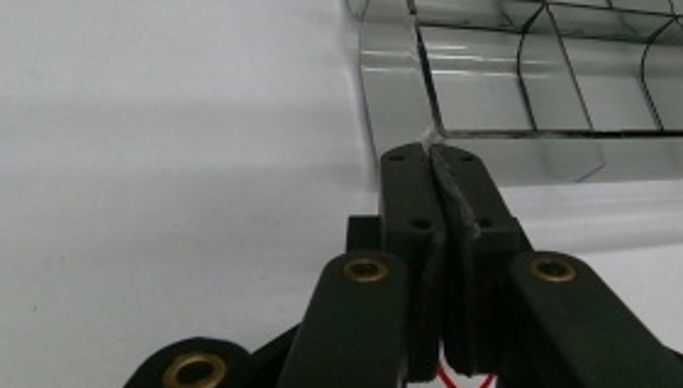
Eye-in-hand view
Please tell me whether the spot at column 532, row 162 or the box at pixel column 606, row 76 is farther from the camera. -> The box at pixel column 606, row 76.
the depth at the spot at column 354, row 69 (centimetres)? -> 17.6cm.
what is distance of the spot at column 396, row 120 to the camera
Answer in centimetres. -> 14.2cm.
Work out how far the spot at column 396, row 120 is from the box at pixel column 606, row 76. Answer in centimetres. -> 10.8cm.
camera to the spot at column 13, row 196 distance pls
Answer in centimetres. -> 13.8cm.
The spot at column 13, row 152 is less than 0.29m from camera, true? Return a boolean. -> True
